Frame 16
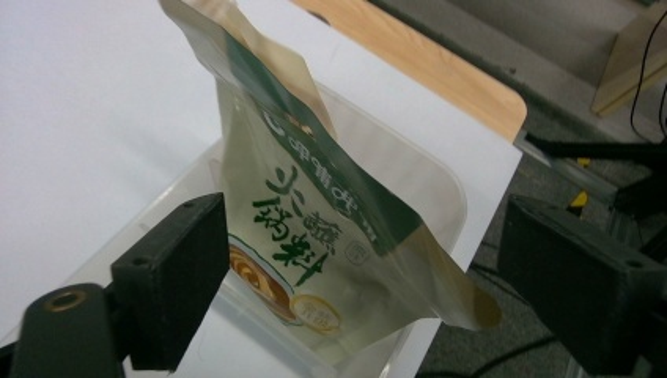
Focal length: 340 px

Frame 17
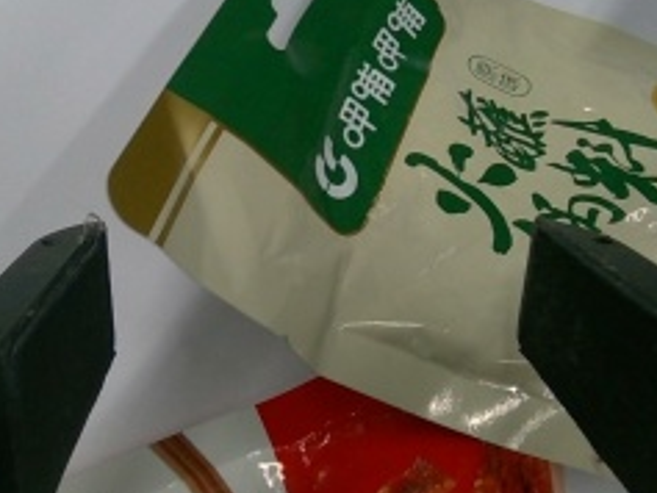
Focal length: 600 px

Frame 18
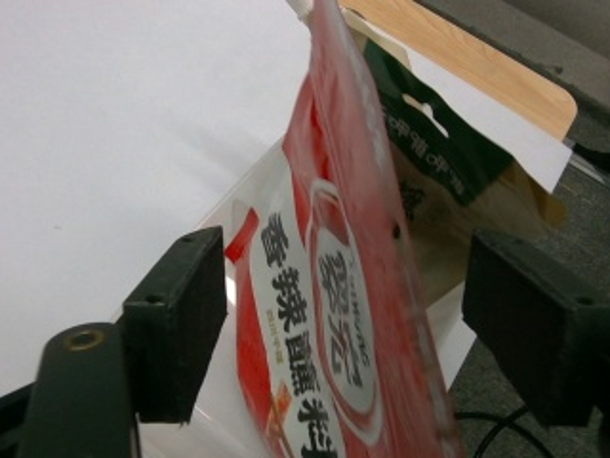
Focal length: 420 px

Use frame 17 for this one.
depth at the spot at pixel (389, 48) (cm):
14.4
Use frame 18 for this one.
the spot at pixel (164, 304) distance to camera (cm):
6.8
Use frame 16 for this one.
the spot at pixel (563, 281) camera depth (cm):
7.4
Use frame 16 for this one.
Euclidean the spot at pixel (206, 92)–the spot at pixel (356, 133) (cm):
15.4
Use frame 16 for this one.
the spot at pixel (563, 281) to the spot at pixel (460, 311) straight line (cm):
2.4
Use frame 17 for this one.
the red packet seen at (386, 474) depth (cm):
11.8
